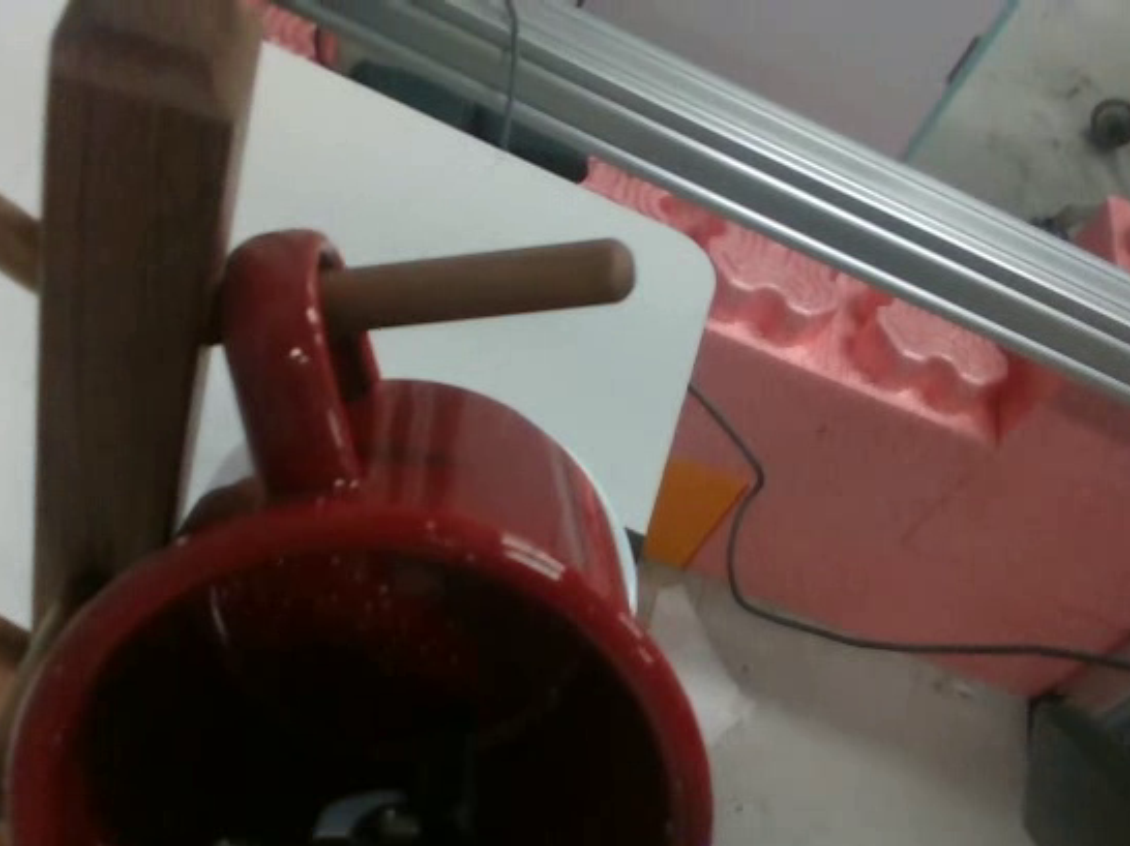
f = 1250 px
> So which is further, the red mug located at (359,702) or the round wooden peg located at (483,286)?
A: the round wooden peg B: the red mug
B
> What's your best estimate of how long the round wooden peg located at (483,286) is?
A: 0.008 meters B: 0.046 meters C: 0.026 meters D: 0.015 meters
B
